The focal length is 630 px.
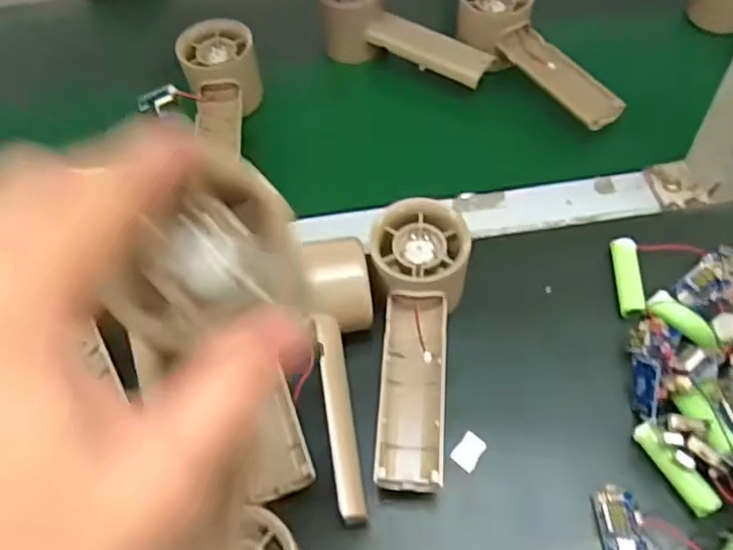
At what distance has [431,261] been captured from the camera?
358 millimetres

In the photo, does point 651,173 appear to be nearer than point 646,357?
No

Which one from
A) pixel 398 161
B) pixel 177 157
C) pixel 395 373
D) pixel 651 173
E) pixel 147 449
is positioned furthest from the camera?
pixel 398 161

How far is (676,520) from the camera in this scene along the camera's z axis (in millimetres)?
325

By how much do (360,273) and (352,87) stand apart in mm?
289

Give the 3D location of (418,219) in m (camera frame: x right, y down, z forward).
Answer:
(0.030, -0.033, 0.370)

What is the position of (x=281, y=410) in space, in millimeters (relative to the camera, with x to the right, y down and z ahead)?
(-45, 71, 333)

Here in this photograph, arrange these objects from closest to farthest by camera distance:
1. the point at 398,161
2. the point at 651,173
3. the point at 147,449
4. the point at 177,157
the point at 147,449 → the point at 177,157 → the point at 651,173 → the point at 398,161

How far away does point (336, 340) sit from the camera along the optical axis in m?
0.350

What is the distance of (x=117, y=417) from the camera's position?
0.136 meters

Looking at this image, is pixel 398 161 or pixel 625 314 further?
pixel 398 161

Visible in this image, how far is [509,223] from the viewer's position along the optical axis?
42.7cm

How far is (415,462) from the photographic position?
321 millimetres

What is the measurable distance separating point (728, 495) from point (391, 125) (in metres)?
0.417

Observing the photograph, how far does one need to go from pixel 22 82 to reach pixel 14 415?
3.005 ft

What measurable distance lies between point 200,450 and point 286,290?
2.01 inches

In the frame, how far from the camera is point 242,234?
187mm

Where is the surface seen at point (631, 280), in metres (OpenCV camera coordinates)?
(0.162, 0.003, 0.385)

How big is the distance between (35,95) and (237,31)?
22.30 inches

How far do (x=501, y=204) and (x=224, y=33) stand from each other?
0.818 feet

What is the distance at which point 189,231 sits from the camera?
189 millimetres

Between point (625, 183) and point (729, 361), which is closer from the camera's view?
point (729, 361)

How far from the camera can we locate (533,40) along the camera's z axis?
19.12 inches
